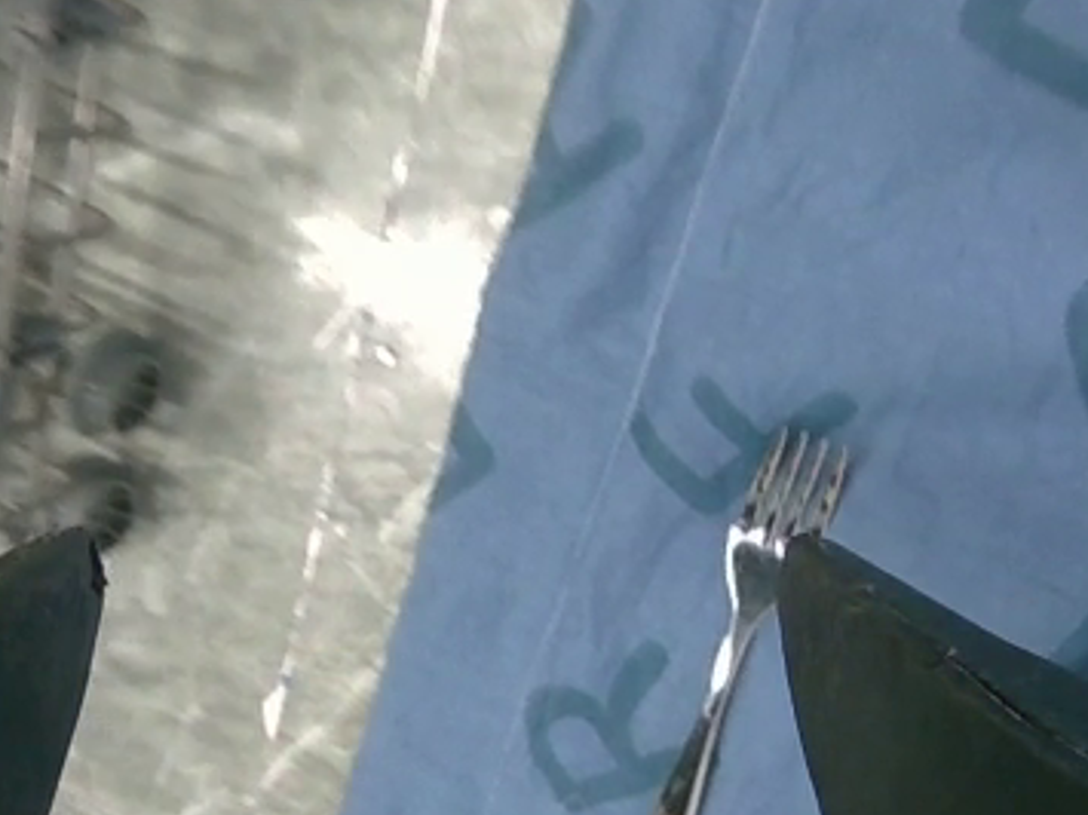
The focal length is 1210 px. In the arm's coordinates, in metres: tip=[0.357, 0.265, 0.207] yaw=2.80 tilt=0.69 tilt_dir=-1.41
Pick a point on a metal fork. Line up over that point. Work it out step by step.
Metal fork: pixel (801, 473)
Spot straight below the gripper: (724, 303)
Gap right in the picture: about 0.022 m
Gap up in the picture: about -0.044 m
Picture right, in the arm's axes = (cos(yaw), sin(yaw)) = (cos(2.80), sin(2.80)) = (-0.942, 0.335)
Picture up, in the arm's axes = (-sin(yaw), cos(yaw)) = (-0.335, -0.942)
Move = gap right * picture right + gap up * picture up = 0.022 * (-0.942, 0.335) + (-0.044) * (-0.335, -0.942) = (-0.006, 0.049) m
Target = tip + move = (0.357, 0.265) + (-0.006, 0.049) = (0.351, 0.314) m
Length of the move = sqrt((-0.006)^2 + 0.049^2) = 0.049 m
Lined up before moving (within 0.02 m)? 0.049 >= 0.02, so no
